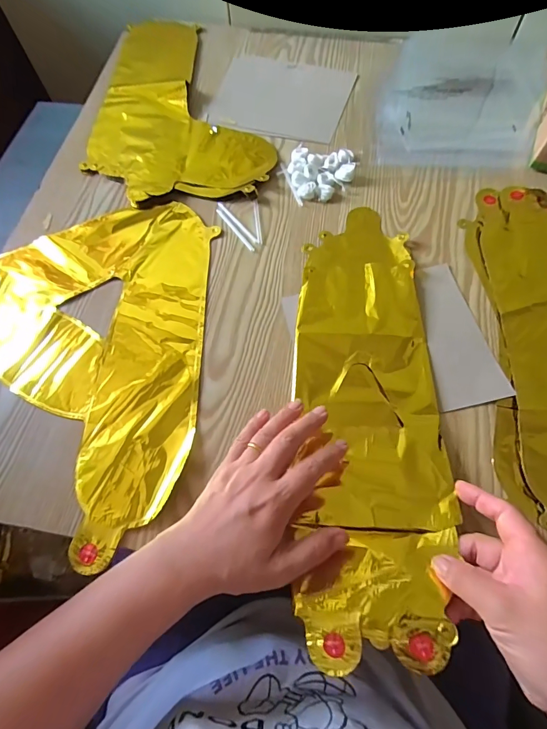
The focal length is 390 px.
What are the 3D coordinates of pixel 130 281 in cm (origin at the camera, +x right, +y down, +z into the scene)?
(-16.5, -9.6, 45.0)

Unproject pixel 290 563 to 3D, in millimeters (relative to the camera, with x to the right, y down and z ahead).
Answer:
(12, 138, 269)

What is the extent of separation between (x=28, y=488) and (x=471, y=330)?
457 mm

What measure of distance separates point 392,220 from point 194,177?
26.5 cm

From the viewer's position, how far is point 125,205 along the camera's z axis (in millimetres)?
510

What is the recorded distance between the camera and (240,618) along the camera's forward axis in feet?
1.401

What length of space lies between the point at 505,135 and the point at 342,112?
0.756 feet

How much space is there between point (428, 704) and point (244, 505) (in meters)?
0.296

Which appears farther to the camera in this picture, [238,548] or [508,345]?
[508,345]

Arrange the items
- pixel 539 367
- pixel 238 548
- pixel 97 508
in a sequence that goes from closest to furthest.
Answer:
pixel 238 548
pixel 97 508
pixel 539 367

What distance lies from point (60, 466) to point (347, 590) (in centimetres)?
27.3

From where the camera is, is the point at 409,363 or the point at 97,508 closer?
the point at 97,508

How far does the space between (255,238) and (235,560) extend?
0.354m

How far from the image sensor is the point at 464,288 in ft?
1.407

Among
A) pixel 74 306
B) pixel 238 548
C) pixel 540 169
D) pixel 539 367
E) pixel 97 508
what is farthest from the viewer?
pixel 540 169

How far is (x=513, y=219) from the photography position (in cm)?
46.7

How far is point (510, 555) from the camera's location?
266mm

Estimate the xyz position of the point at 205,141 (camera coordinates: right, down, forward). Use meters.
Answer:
(-0.097, -0.316, 0.552)

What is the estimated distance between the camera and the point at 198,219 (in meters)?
0.490

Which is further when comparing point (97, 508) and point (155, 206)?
point (155, 206)

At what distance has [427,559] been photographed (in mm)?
291

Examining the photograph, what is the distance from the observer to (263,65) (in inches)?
25.13

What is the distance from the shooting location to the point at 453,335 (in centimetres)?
40.3
